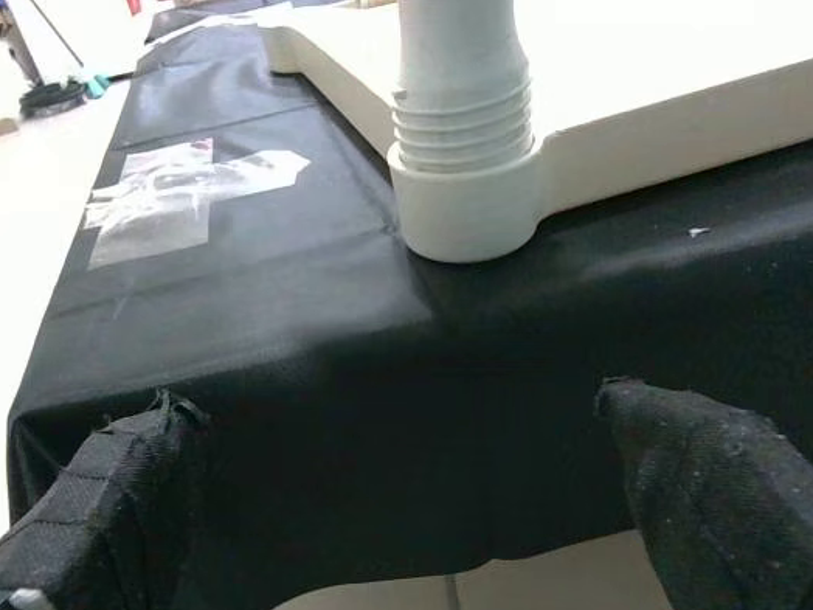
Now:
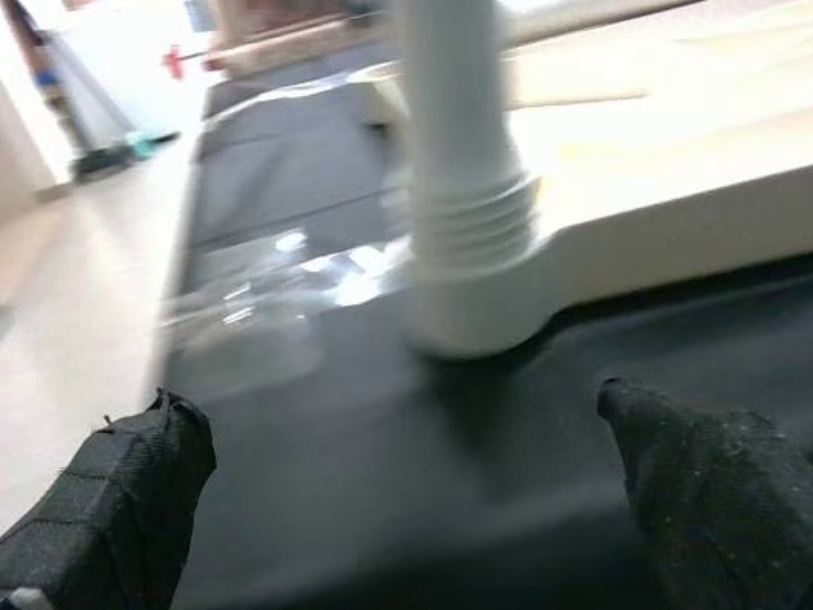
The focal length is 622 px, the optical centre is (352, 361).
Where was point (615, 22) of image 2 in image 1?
out of view
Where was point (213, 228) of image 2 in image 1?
[136, 135]
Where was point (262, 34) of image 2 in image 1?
out of view
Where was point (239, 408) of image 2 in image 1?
[139, 268]
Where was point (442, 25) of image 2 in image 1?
out of view
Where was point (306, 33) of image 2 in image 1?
out of view
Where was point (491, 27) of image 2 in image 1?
out of view
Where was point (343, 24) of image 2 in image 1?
out of view
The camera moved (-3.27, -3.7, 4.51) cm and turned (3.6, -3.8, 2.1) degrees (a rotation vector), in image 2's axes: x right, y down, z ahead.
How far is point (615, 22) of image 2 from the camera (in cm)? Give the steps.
Match in image 1: out of view, so can't triangulate
Depth ≈ 41.8 cm
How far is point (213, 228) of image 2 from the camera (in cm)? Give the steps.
Match in image 1: (136, 135)
Lens distortion: small
With the camera's turn undone = (136, 135) rotated by (-3.6, 3.8, -2.1) degrees = (178, 189)
Shift in y = 189 - 228 = -39 px
Pixels from centre = 189 - 361 = -172 px
Depth = (focal length × move down - pixels from centre × move ahead) / shift = (622 × (-3.7) - (-172) × 4.51) / (-39) = (-2301.4 - (-775.72)) / (-39) = -1525.68 / (-39) = 39.1 cm
